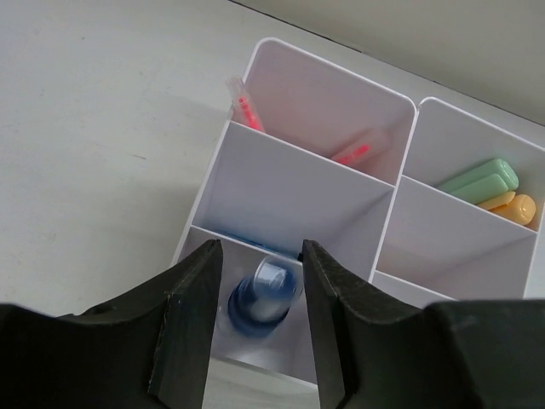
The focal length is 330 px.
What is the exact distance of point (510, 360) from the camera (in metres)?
0.03

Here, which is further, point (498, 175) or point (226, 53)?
point (226, 53)

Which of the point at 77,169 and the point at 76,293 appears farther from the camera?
the point at 77,169

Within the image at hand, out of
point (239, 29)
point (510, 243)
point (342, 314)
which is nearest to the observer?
point (342, 314)

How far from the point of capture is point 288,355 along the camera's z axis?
22.4cm

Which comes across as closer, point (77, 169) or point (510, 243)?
point (510, 243)

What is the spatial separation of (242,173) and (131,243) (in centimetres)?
10.4

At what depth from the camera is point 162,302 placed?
0.08m

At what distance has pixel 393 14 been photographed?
16.70 inches

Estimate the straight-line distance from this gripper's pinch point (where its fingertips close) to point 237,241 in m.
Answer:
0.02

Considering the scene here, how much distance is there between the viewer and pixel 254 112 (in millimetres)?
169

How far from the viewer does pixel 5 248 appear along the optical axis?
206 millimetres

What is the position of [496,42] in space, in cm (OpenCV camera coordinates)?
(29.1, -22.0, 43.4)

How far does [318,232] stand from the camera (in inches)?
8.56

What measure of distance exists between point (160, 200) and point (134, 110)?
93 millimetres

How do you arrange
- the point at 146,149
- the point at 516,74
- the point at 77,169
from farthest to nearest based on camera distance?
1. the point at 516,74
2. the point at 146,149
3. the point at 77,169

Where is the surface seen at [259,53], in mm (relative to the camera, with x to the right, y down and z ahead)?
(-8, -81, 173)

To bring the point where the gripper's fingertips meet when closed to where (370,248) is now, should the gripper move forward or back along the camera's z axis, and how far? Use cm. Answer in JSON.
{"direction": "forward", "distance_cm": 2.5}

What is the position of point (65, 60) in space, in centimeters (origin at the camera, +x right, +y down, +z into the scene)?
(-18.5, -13.1, 29.0)

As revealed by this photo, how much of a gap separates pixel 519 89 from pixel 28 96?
0.61 metres

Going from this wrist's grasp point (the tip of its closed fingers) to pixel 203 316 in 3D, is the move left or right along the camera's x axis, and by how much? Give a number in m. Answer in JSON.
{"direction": "left", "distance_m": 0.018}

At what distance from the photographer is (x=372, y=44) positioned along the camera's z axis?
462mm

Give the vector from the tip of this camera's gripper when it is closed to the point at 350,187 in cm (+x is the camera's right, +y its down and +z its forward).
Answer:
(4.6, -2.8, 2.8)

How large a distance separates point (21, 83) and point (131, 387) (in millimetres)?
302

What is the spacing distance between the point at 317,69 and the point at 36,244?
0.20 meters

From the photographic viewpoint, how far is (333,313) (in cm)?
7.2

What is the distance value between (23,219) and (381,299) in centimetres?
23.6
